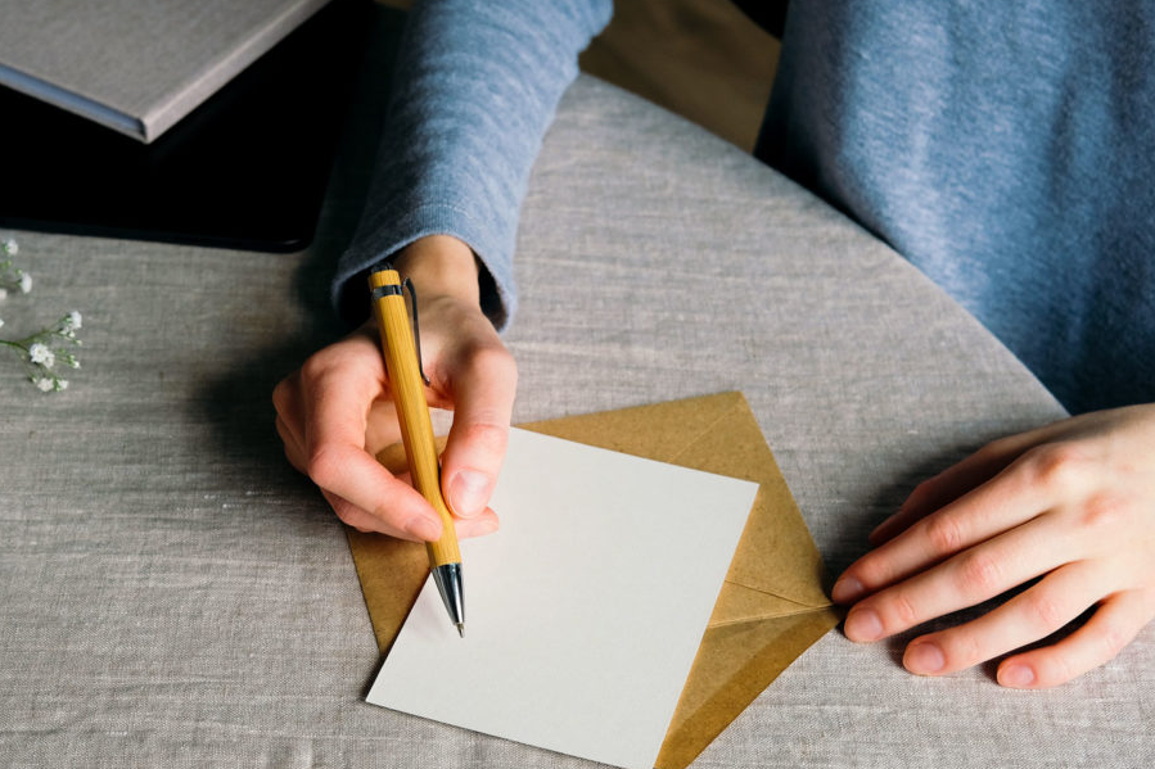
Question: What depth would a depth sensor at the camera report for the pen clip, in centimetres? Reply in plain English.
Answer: Maybe 56.4cm.

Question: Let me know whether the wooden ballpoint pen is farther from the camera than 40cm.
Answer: yes

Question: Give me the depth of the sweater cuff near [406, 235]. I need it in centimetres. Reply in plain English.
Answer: About 60.3cm from the camera.

